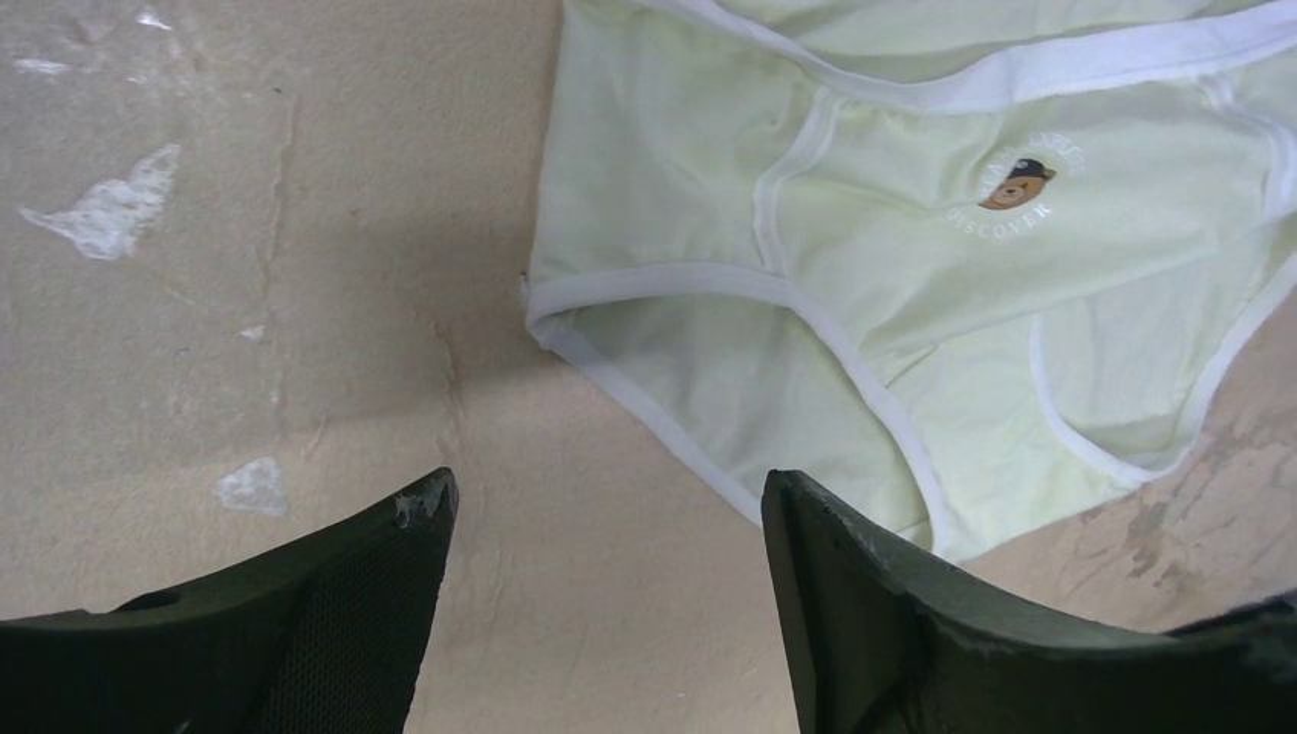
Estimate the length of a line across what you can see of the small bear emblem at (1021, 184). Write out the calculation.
Real size ~ 2.0 cm
Edge pixels: (999, 210), (1040, 163)
Size in pixels = sqrt((1040 - 999)**2 + (210 - 163)**2) = 62 px
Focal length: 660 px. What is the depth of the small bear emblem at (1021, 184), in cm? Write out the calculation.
Distance = focal length * real size / size in pixels = 660 * 2.0 / 62 = 21.3 cm
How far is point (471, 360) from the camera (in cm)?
17.2
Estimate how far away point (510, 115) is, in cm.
15.2
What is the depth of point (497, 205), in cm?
15.9
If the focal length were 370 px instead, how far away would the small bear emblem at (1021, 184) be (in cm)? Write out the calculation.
Distance = focal length * real size / size in pixels = 370 * 2.0 / 62 = 11.9 cm
